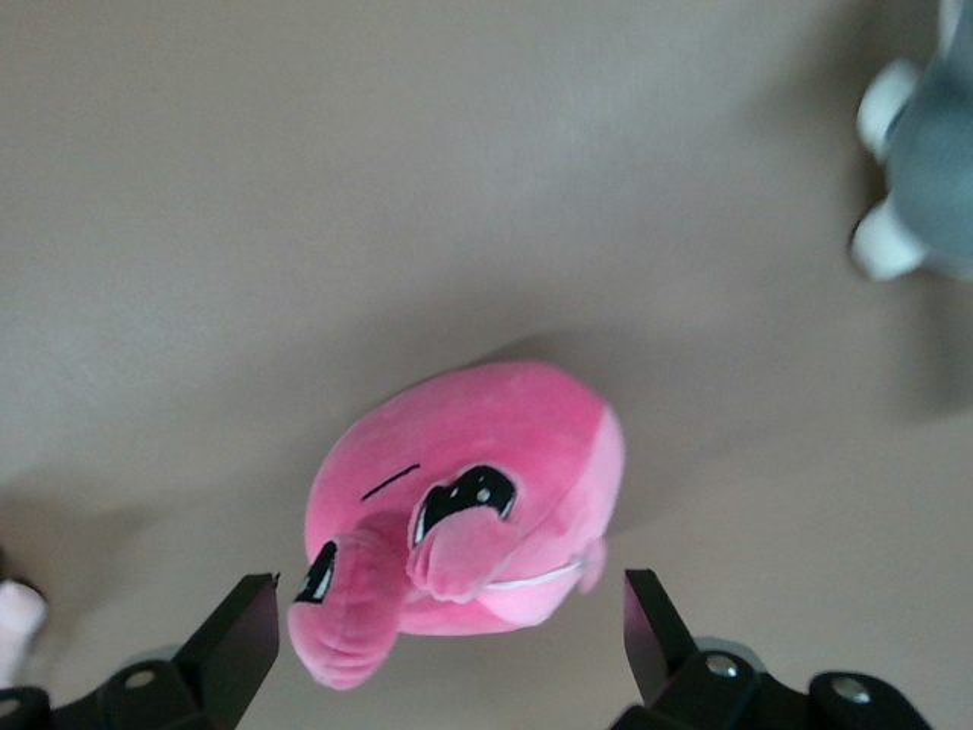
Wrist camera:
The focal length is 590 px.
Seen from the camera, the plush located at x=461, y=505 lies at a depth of 222 millimetres.
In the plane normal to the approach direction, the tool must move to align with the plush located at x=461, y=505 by 1 millimetre to the right and 1 millimetre up.
